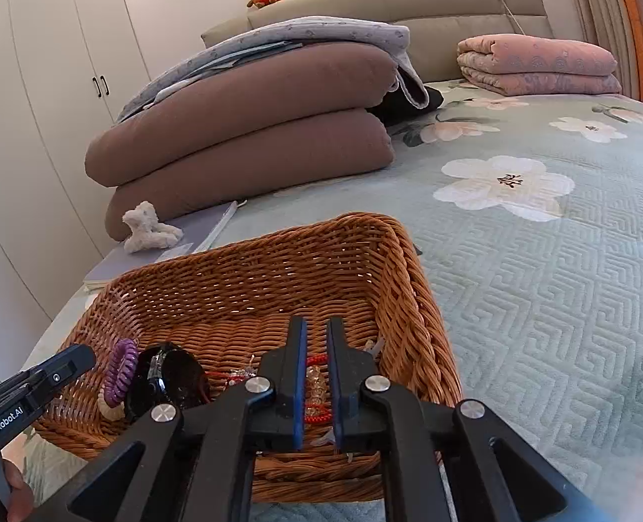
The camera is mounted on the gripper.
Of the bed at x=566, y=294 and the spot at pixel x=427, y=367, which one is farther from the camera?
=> The bed at x=566, y=294, I'd say.
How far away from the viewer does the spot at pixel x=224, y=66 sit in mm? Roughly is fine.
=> It's 458 mm away.
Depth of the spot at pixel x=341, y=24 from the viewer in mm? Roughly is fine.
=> Approximately 416 mm.
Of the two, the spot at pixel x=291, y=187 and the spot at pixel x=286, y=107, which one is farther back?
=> the spot at pixel x=291, y=187
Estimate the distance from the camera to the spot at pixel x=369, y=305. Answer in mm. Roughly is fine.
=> The camera is 221 mm from the spot at pixel x=369, y=305.
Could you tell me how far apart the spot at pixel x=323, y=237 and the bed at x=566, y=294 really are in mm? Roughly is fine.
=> ~196 mm
